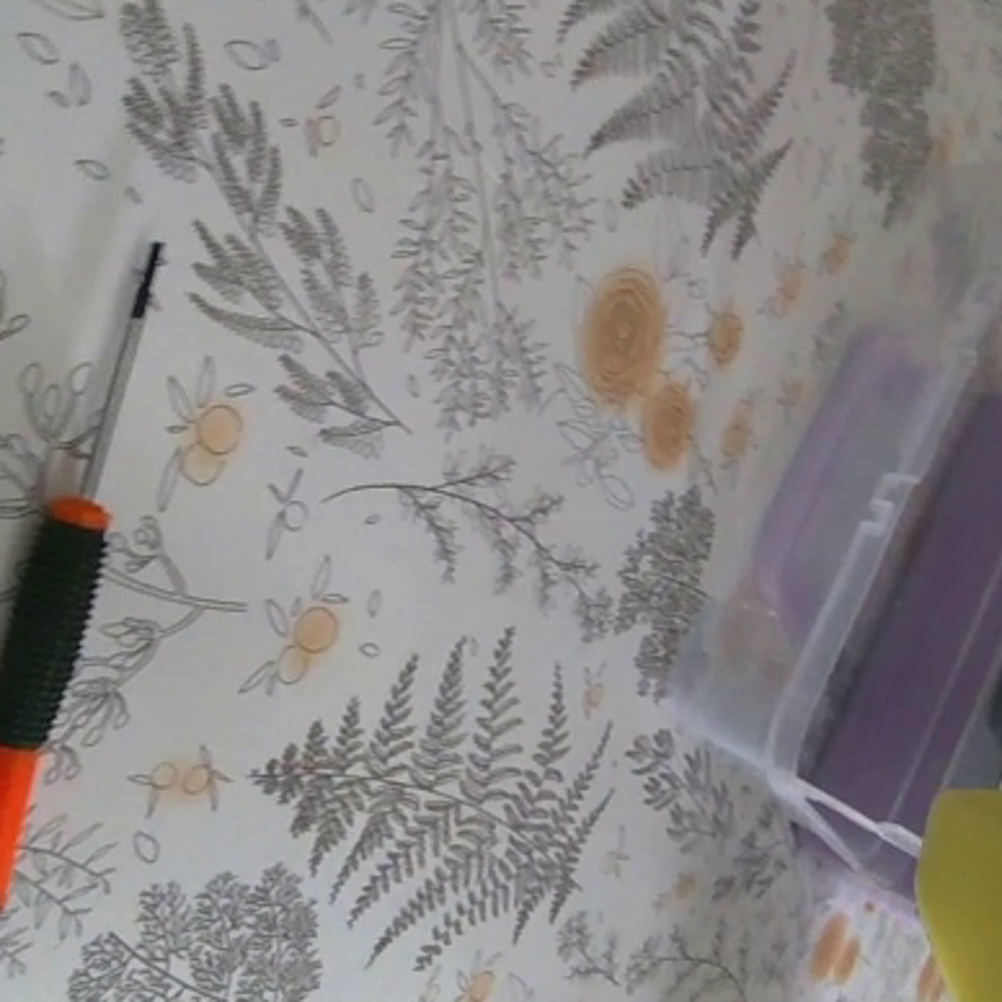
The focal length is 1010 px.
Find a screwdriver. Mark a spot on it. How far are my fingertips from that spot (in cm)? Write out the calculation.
Where the fingertips would meet: pixel (431, 850), depth ≈ 9.4 cm
Screwdriver: pixel (50, 621), depth ≈ 18.3 cm
Ahead = object depth − fingertip depth = 18.3 − 9.4 = 8.9 cm
Right of the fingertips ≈ -6.8 cm
Down from the fingertips ≈ -0.9 cm
Total distance = √(ahead² + right² + down²) = √(8.9² + (-6.8)² + (-0.9)²) = 11.2 cm
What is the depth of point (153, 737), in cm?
21.6
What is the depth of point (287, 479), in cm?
22.6
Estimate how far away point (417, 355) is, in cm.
24.4
